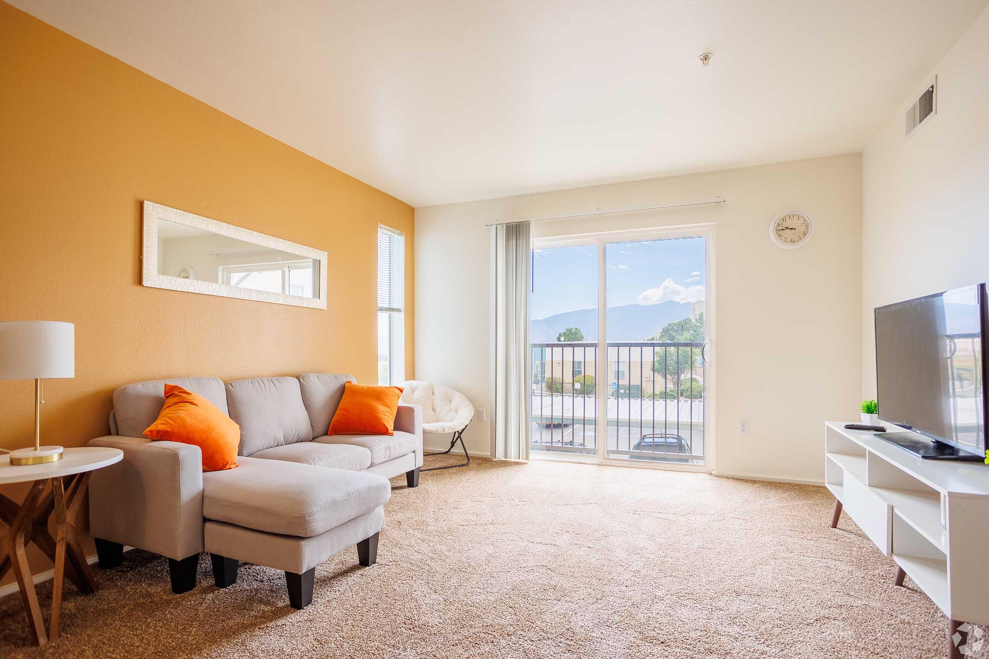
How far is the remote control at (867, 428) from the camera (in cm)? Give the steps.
Edges: (844, 425), (886, 429)
Physical size across the view ~ 23.6 cm
Size in pixels = sqrt((886 - 844)**2 + (429 - 425)**2) = 42 px
Focal length ~ 490 px
Depth = focal length * physical size / size in pixels = 490 * 23.6 / 42 = 275.3 cm
